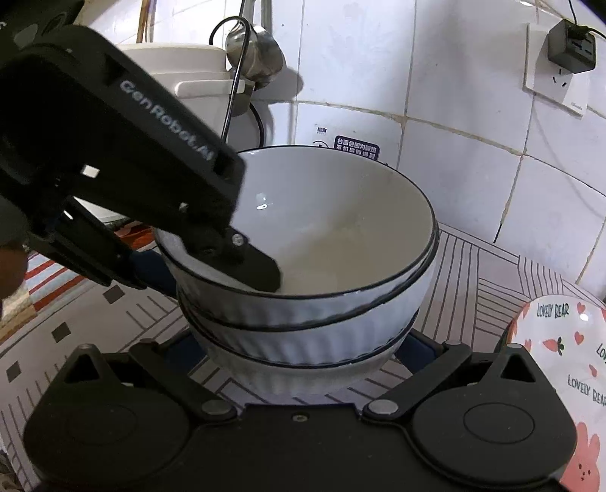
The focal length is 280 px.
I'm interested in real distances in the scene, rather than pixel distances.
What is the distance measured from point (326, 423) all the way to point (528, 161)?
13.43 inches

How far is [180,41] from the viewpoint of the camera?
0.36 metres

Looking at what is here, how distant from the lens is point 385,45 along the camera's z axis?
24.5 centimetres

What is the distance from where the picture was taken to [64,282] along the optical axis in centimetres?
18.9

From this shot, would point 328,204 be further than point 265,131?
No

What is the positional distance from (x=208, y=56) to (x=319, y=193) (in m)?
0.22

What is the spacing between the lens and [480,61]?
198 mm

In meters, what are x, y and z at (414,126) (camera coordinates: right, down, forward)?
(0.136, -0.158, 0.282)

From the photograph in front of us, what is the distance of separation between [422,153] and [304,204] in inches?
8.64

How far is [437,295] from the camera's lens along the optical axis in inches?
8.24

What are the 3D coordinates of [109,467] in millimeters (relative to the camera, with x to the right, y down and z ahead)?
(-34, 37, 31)

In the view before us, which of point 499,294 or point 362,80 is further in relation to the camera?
point 362,80

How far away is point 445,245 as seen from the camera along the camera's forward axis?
0.881 feet

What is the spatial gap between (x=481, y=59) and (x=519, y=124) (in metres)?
0.08

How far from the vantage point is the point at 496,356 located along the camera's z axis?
0.235ft

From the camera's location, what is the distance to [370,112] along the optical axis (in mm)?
301

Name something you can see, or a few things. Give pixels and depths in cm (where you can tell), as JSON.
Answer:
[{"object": "charger", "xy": [572, 42]}, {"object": "hanging ladle", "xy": [257, 53], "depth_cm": 26.7}]

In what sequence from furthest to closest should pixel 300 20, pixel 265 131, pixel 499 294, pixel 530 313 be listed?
pixel 265 131 → pixel 300 20 → pixel 499 294 → pixel 530 313
